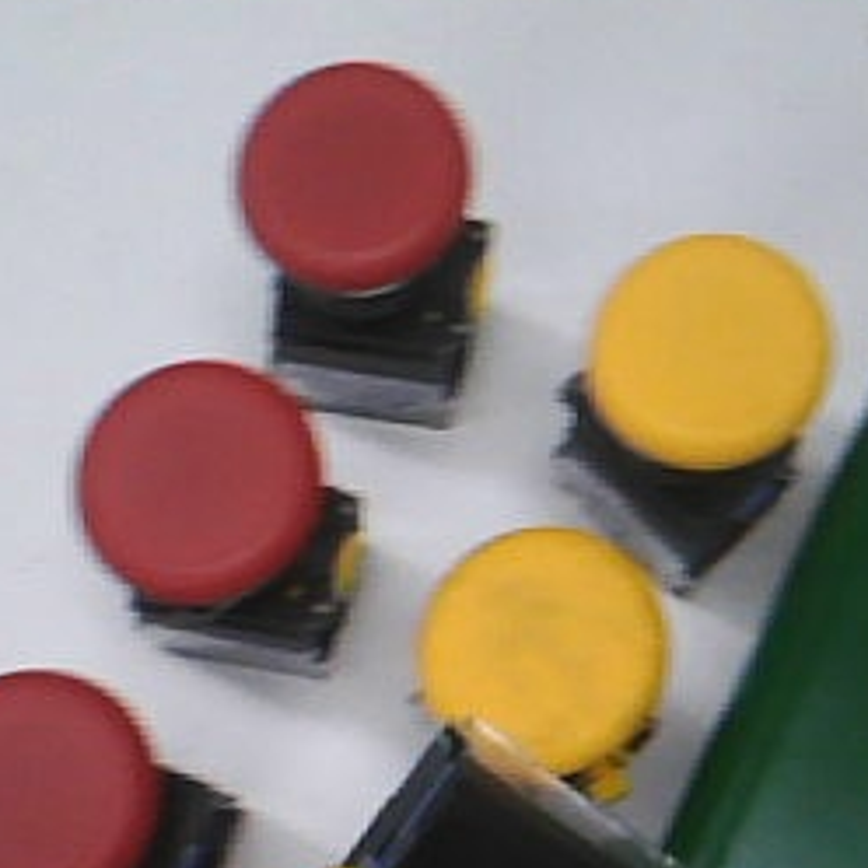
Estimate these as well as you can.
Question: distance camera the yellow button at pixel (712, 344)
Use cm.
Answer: Approximately 26.6 cm

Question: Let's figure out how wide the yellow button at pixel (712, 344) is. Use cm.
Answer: Approximately 3.7 cm

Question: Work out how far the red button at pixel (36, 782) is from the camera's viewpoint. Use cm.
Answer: Approximately 25.2 cm

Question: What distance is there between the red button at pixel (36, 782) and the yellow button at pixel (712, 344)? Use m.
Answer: Approximately 0.121 m

